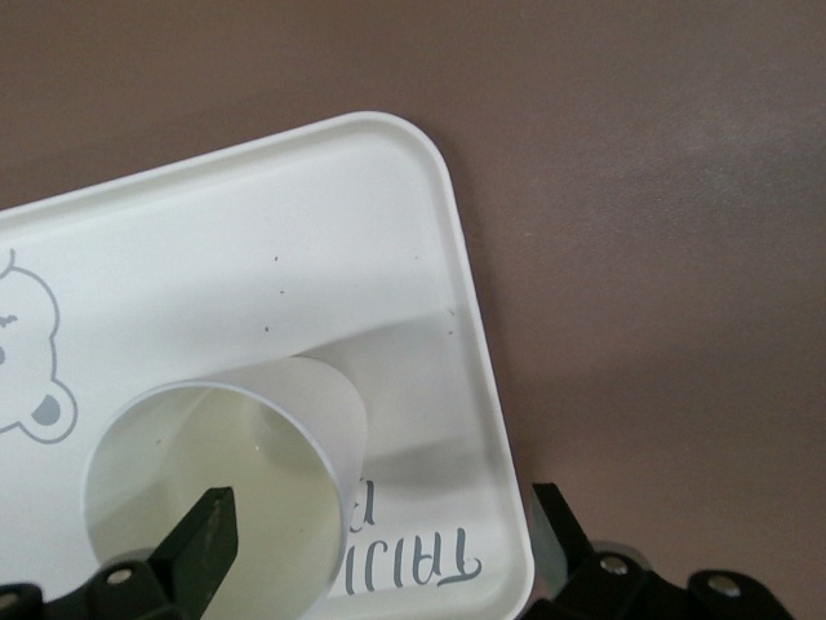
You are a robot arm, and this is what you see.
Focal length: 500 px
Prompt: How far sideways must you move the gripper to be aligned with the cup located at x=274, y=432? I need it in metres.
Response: 0.050m left.

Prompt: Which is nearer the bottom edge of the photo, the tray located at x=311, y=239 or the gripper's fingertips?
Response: The gripper's fingertips.

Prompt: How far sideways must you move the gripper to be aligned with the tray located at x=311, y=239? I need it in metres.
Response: 0.032m left.

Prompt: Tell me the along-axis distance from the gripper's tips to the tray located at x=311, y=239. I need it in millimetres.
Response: 54mm.

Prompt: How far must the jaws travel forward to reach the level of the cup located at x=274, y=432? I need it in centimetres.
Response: 5.4cm.

